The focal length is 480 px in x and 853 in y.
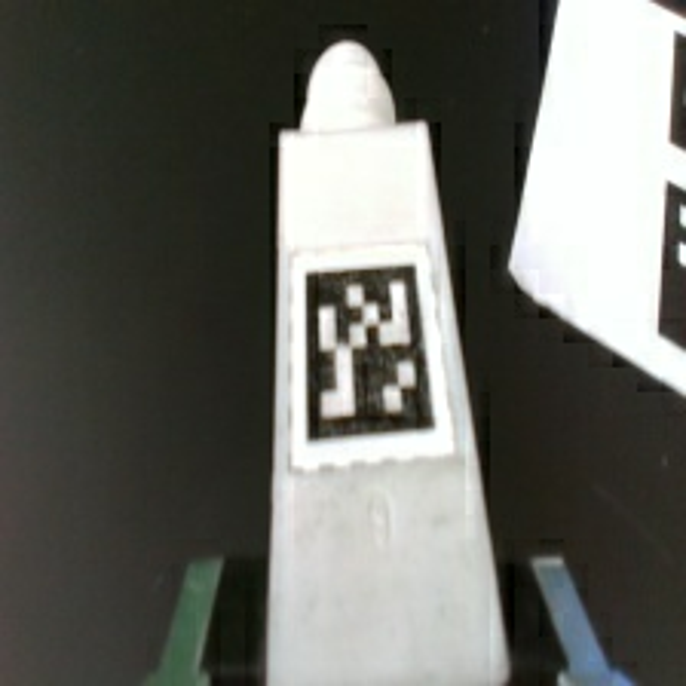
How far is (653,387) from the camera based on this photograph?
15.7 cm

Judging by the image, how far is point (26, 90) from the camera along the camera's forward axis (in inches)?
7.71

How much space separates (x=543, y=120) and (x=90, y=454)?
0.178 m

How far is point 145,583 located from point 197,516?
0.054 feet

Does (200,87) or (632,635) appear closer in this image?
(632,635)

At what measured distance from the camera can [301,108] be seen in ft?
0.646

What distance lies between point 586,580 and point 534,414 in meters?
0.031

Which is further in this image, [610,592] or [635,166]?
[635,166]

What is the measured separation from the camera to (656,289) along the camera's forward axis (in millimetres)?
168

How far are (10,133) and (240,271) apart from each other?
0.100m

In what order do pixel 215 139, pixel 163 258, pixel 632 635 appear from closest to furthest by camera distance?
pixel 632 635, pixel 163 258, pixel 215 139

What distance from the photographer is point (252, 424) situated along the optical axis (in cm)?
14.9

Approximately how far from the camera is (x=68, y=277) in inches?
6.53

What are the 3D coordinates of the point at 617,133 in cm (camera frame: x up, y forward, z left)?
(4.6, 19.3, -10.7)

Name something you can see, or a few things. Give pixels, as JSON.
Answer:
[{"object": "white leg", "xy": [375, 338]}]

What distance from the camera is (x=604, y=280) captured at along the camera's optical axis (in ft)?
0.555

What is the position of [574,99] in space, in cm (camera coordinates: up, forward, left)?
(5.5, 19.9, -9.3)

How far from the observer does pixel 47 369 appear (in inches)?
6.05
